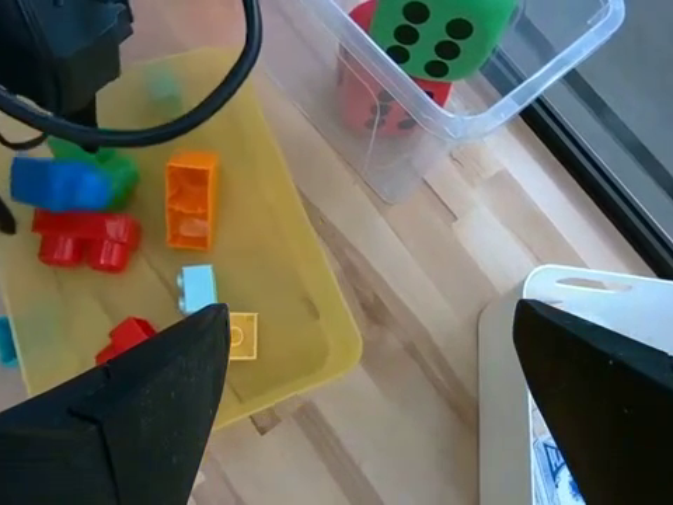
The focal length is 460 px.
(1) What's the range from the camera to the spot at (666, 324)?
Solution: 0.337 metres
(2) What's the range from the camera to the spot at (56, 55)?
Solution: 0.193 metres
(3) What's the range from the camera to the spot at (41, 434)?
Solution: 0.049 metres
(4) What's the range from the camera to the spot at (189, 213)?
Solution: 0.328 metres
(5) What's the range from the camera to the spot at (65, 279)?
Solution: 0.330 metres
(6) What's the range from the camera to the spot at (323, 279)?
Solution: 0.362 metres
